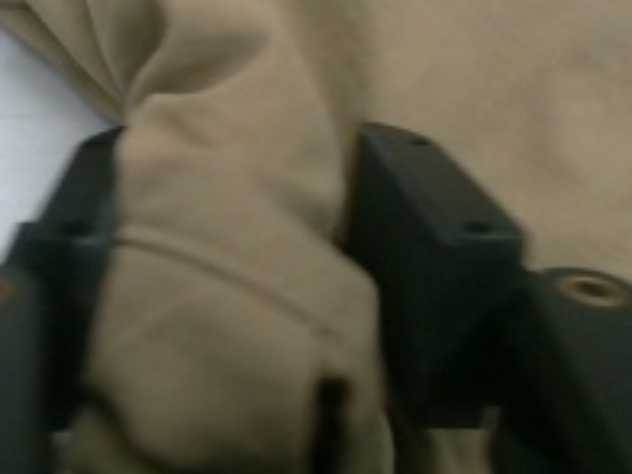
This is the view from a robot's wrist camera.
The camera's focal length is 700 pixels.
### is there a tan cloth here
Yes.

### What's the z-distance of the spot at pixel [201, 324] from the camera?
Roughly 78 millimeters.

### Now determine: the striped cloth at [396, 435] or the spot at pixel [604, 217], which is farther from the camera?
The camera can't see the striped cloth from here.

